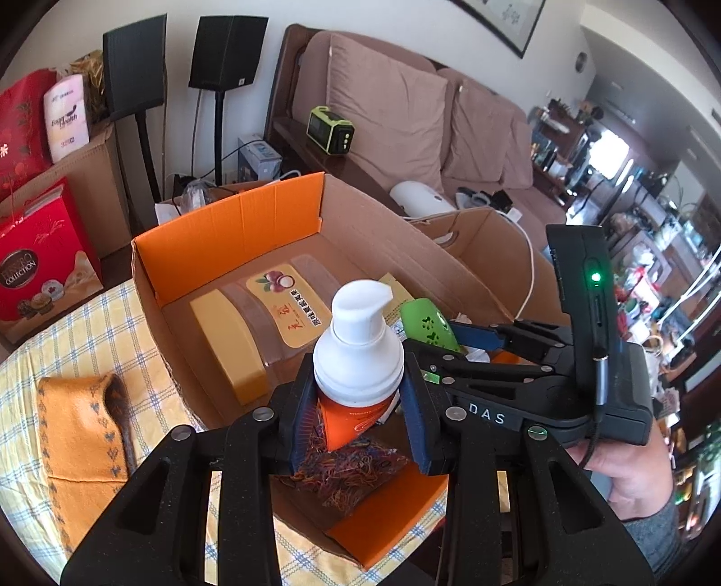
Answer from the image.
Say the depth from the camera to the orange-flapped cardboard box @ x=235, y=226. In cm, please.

Approximately 26.8 centimetres.

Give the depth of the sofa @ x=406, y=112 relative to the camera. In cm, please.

Approximately 77.7 centimetres.

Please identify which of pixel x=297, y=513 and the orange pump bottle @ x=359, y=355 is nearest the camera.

The orange pump bottle @ x=359, y=355.

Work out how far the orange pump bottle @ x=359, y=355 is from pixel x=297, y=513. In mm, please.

Approximately 152 millimetres.

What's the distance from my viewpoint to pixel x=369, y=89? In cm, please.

Approximately 66.7 centimetres.

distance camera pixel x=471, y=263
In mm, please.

Approximately 552 millimetres.

